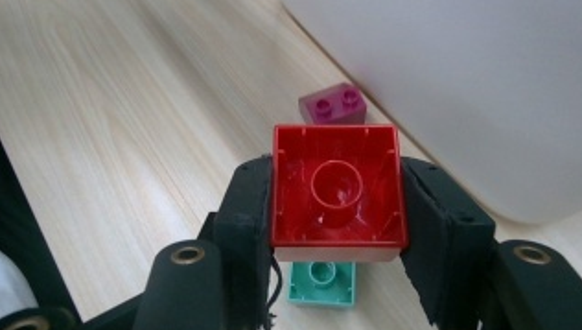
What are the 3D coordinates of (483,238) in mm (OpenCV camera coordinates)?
(33, 13, 68)

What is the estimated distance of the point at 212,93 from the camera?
0.894ft

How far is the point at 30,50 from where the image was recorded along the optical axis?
0.304 meters

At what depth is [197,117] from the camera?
0.265 meters

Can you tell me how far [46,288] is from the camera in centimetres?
29.2

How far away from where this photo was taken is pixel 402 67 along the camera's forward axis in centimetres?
19.8

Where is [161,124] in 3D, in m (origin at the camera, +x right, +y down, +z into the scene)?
(-0.085, -0.027, 0.265)

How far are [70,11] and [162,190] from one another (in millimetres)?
184

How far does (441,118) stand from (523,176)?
4.6 cm

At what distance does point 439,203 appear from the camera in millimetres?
78

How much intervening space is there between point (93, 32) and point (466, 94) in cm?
27.5

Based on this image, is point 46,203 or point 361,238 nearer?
point 361,238

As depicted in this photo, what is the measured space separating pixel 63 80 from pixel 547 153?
0.301 m

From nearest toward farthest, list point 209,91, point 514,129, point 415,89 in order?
1. point 514,129
2. point 415,89
3. point 209,91

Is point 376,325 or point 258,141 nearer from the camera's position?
point 376,325

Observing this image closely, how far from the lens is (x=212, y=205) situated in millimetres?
237

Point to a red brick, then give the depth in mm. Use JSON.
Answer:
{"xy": [337, 187], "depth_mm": 93}

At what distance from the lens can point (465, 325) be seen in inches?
2.99
